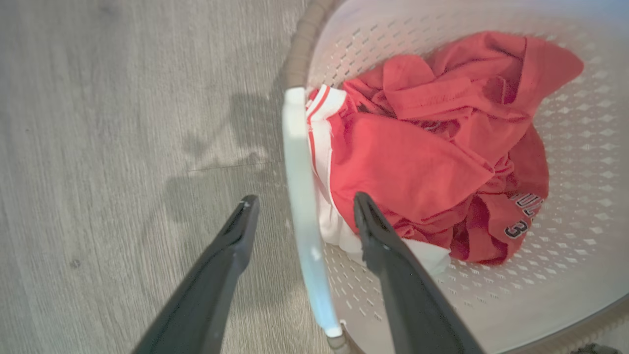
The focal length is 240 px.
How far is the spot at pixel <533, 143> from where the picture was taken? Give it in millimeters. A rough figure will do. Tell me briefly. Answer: 245 millimeters or so.
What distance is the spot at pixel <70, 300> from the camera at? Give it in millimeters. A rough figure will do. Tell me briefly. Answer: About 241 millimeters.
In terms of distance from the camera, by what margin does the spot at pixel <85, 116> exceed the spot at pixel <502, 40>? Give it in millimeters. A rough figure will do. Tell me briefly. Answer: Estimated 42 millimeters.
